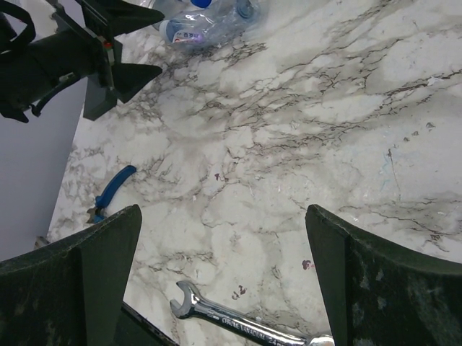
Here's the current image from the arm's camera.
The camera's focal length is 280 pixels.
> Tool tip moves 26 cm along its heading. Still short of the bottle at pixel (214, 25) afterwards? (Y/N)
Y
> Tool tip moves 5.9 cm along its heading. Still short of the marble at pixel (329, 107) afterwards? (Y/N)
Y
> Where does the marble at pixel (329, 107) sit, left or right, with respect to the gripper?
Right
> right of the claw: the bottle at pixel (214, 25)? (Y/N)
N
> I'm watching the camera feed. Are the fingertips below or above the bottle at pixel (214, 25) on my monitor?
Below
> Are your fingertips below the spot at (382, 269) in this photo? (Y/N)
N
